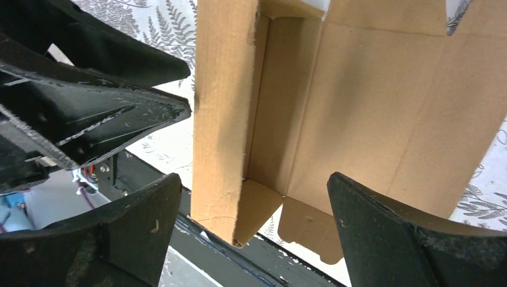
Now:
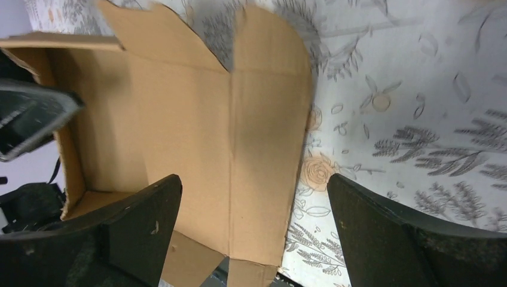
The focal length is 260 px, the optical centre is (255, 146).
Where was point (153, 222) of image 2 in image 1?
on the gripper
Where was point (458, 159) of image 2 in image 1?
[488, 210]
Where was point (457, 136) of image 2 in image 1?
[494, 196]
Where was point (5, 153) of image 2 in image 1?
moved
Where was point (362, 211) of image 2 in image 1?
on the gripper
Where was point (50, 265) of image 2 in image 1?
on the gripper
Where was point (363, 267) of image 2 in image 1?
on the gripper
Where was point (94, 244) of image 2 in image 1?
on the gripper
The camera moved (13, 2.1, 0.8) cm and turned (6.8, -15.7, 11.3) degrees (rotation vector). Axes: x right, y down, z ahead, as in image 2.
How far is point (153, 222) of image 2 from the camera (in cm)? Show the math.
Match in image 1: it moves with the camera, so can't triangulate
Estimated depth ~ 10.8 cm
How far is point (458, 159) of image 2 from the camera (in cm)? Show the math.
Match in image 1: (488, 210)
Lens distortion: small
With the camera's turn undone = (488, 210) rotated by (-6.8, 15.7, -11.3) degrees = (695, 199)
Shift in x = 695 - 458 = 237 px
Pixels from centre = 695 - 255 = 440 px
Depth = (focal length * move right - pixels from centre * move ahead) / shift = (260 * 13 - 440 * 0.8) / 237 = (3380 - 352) / 237 = 3028 / 237 = 12.8 cm
